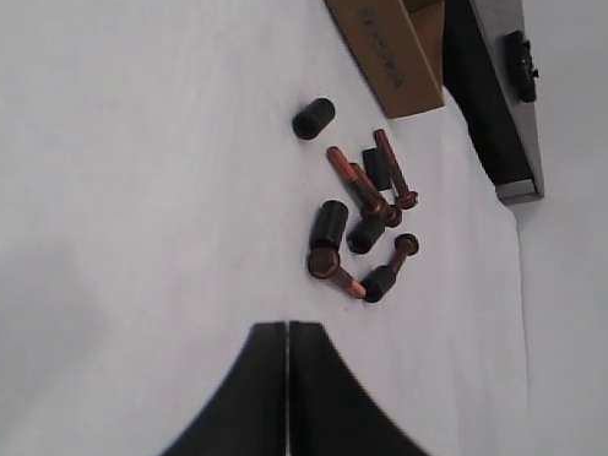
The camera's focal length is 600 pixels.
Input: What's the depth to point (473,70)? Tell me briefly.
Output: Maybe 0.817 metres.
Input: How much farther off is point (522,123) than point (91,331)? Tell me briefly.
Output: Something like 0.735 metres.
Input: how far is it point (386,185) to point (522,123)
Tell me briefly.
Output: Just about 0.553 metres.
Input: Which of the two, point (74,130) or point (520,341), is further from the camera? Tell me briefly.
Output: point (520,341)
